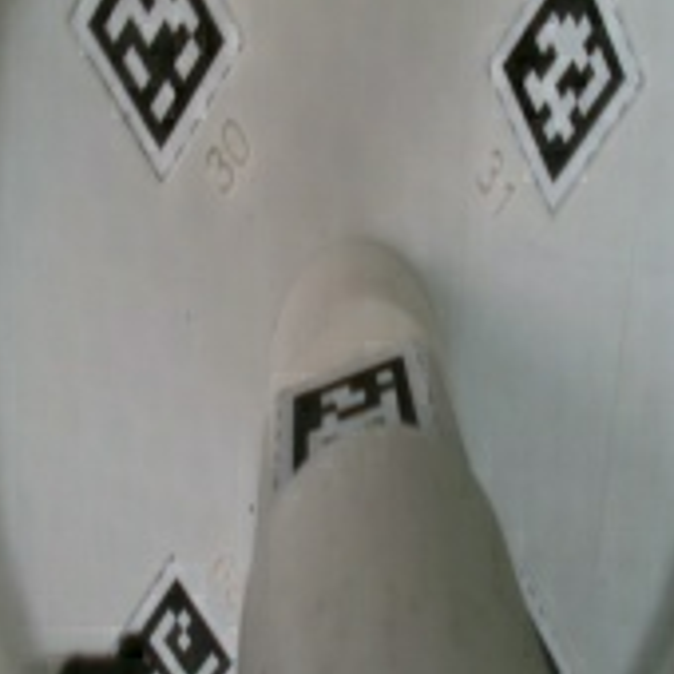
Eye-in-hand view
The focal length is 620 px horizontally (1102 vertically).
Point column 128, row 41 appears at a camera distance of 13.9 centimeters.
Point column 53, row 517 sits 16.0 centimeters from the camera.
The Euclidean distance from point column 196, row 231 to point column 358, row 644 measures 9.4 centimeters.
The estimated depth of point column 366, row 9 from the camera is 13.8 centimeters.
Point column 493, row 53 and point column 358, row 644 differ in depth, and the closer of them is point column 358, row 644.
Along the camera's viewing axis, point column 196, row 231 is 14.7 centimeters out.
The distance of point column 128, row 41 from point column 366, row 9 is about 5.2 centimeters.
